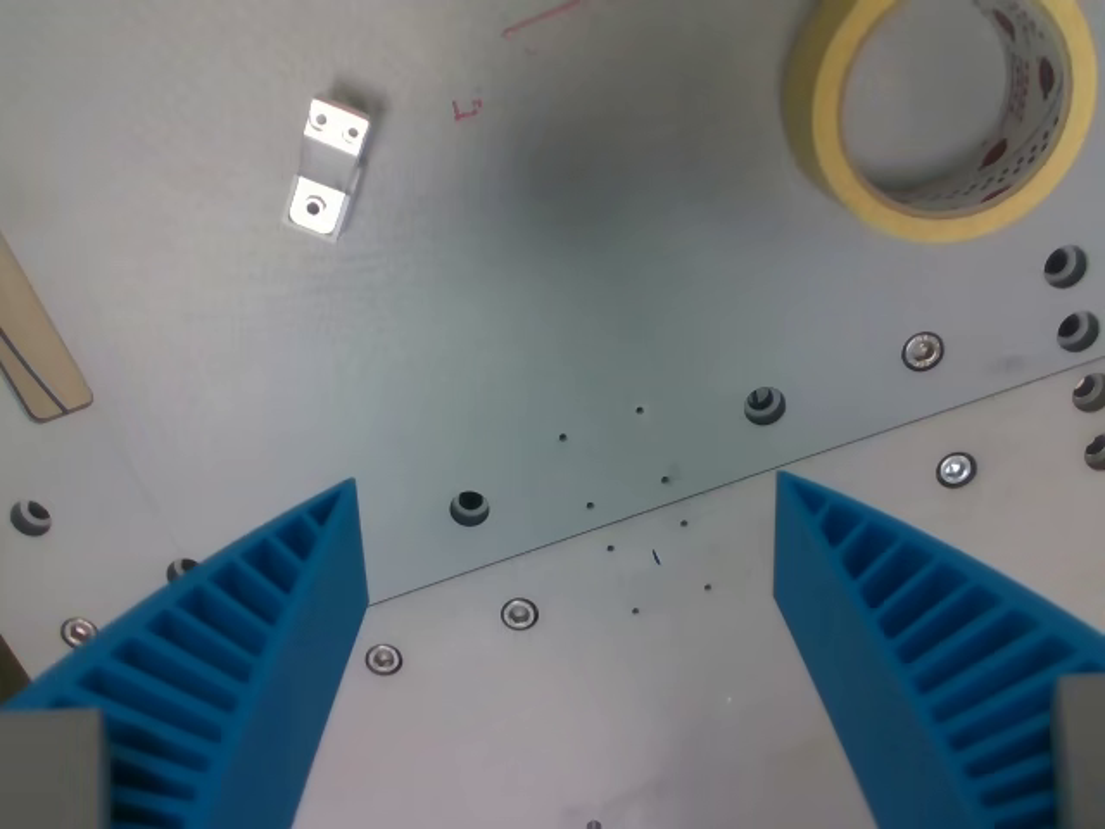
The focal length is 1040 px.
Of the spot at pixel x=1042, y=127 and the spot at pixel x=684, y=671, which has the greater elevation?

spot at pixel x=1042, y=127

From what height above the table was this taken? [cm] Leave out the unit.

42.3

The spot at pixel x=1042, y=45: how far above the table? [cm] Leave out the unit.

3.6

